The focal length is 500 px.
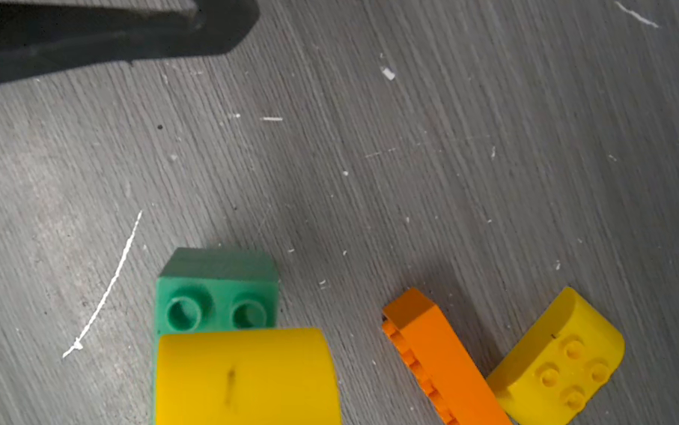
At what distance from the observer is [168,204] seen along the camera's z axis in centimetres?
23.0

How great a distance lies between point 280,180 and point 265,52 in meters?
0.055

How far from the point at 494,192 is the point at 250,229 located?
118mm

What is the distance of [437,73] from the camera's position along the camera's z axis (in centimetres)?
24.6

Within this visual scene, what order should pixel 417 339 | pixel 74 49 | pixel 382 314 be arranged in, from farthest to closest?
pixel 382 314 → pixel 417 339 → pixel 74 49

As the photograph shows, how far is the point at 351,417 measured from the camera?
0.255m

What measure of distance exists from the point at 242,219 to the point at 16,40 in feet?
0.481

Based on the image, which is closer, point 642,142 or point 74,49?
point 74,49

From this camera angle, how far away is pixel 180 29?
0.114 metres

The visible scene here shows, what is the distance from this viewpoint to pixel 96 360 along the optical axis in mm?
231

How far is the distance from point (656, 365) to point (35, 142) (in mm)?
319

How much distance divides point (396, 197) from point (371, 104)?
0.043 meters

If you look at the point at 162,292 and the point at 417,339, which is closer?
the point at 162,292

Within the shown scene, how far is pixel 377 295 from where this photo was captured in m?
0.251

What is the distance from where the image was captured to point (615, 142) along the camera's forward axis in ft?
0.867

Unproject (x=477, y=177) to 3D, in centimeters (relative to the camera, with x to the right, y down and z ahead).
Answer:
(6.3, -1.5, 25.4)

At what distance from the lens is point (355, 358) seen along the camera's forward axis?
9.93 inches

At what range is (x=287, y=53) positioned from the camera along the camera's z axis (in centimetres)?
23.3

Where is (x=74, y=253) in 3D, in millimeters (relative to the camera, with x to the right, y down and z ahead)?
(-128, 18, 224)

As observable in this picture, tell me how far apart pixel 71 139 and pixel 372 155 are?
14.2 cm

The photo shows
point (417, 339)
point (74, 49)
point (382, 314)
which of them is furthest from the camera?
point (382, 314)

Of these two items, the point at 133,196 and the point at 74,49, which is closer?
the point at 74,49

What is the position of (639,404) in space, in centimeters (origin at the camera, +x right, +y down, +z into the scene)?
(14.6, 8.9, 27.9)
